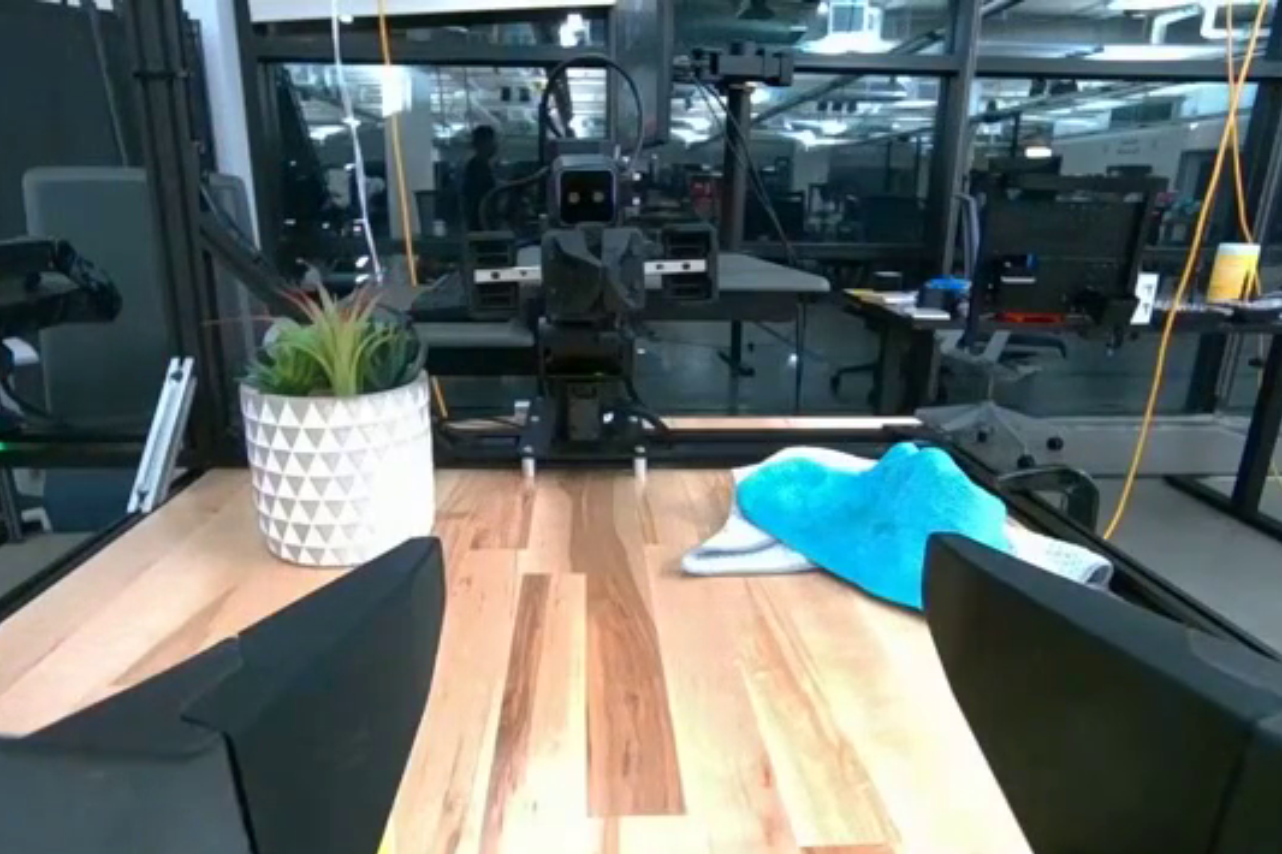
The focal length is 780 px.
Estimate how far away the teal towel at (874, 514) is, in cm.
52.3
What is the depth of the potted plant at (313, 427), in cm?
51.4
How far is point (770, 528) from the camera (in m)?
0.582
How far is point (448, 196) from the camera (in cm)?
298.0
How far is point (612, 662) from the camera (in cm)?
43.9
